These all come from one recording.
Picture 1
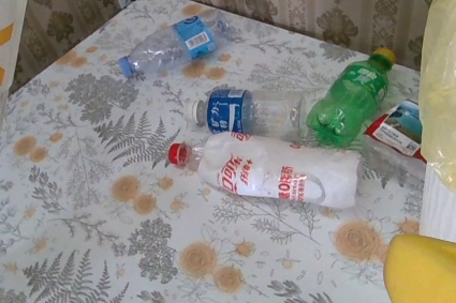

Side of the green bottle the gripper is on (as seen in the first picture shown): left
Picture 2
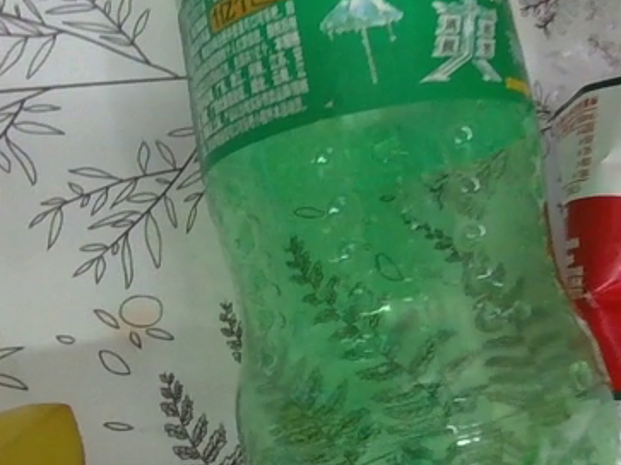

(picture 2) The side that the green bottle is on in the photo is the right.
